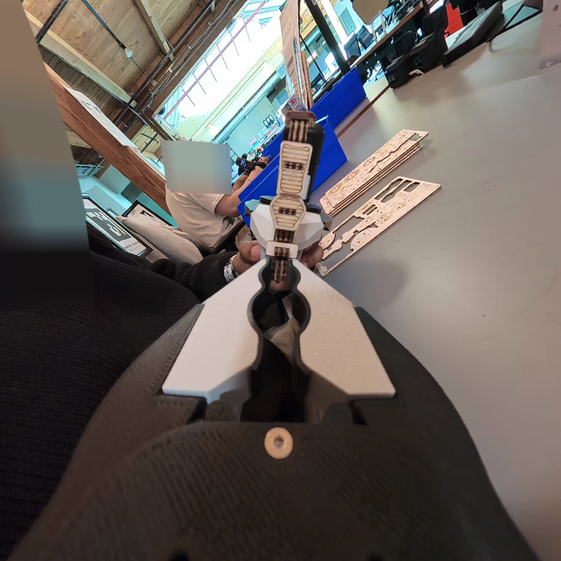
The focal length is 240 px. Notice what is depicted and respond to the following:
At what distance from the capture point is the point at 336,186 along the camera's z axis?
0.46 meters

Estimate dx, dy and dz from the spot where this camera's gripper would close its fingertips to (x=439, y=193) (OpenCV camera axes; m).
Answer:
(0.174, -0.081, 0.106)

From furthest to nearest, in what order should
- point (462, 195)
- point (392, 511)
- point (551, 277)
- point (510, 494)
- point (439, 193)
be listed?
1. point (439, 193)
2. point (462, 195)
3. point (551, 277)
4. point (510, 494)
5. point (392, 511)

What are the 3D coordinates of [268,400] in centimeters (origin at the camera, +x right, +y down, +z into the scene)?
(-1.3, 12.5, 24.7)

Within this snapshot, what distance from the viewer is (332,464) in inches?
1.84

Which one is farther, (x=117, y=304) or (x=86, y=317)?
(x=117, y=304)

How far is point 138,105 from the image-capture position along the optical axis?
4.87 meters

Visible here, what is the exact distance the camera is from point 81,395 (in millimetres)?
190

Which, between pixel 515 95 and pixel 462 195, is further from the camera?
pixel 515 95

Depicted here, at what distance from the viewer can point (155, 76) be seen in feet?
15.42

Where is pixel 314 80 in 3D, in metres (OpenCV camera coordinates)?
(0.625, -3.643, 4.281)

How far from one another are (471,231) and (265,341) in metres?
0.28

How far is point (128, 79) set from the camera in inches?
175.56

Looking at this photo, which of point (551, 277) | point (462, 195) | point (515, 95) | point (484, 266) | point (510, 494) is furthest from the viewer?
point (515, 95)

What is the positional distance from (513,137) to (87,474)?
379 mm

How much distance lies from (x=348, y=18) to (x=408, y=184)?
653.0 centimetres

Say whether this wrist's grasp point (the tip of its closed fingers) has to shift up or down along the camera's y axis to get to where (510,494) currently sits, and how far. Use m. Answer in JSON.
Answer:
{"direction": "down", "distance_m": 0.106}

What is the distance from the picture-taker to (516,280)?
0.15 m

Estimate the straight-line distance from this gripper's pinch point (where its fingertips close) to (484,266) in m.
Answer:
0.15

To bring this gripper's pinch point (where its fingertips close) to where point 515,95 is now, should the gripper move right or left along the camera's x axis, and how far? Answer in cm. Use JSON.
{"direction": "right", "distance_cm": 27.9}

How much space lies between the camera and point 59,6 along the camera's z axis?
2362 millimetres

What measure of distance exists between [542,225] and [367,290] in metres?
0.13

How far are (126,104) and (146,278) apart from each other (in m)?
6.25

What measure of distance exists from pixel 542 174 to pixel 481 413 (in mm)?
198

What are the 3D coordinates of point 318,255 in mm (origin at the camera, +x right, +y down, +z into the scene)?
(42, -28, 262)

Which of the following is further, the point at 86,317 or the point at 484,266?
the point at 86,317

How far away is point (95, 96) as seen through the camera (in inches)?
161.85
